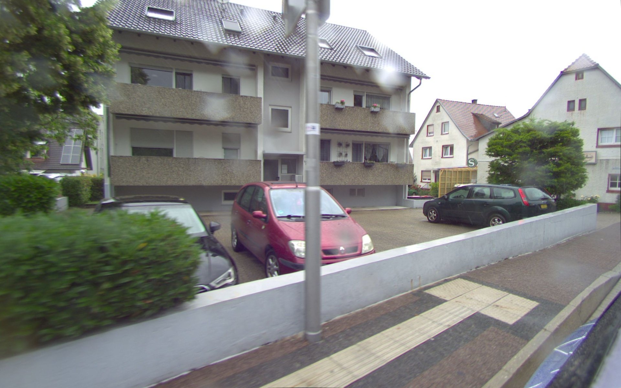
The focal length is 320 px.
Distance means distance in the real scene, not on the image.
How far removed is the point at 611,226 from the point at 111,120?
19.8 metres

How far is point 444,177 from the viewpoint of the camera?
30.4 m

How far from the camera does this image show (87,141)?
1021 inches

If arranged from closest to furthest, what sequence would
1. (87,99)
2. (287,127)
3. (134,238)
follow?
(134,238), (87,99), (287,127)

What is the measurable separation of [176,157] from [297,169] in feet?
20.5

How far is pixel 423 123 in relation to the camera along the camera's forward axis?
39.3m

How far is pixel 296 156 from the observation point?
17150 millimetres

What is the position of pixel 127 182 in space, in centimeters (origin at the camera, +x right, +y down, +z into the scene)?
(-714, -31, 1286)

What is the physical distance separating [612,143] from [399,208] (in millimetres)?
15272

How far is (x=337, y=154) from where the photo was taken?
17975 millimetres

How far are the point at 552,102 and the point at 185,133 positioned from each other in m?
24.6

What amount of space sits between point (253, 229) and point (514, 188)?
820cm

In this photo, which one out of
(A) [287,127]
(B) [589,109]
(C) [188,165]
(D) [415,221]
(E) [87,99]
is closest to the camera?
(E) [87,99]

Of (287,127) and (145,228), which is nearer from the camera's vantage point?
(145,228)

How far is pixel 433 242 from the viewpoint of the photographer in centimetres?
847

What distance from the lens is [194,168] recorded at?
1374cm

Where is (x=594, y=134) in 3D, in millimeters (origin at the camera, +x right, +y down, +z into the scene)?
(18949, -3557, 21112)

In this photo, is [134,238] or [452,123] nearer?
[134,238]

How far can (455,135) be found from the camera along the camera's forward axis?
115ft

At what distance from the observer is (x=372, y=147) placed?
72.7 feet

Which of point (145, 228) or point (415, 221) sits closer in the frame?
point (145, 228)

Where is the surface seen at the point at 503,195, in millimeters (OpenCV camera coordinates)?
(6346, 147, 10343)

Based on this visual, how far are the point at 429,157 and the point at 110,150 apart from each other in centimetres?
3512
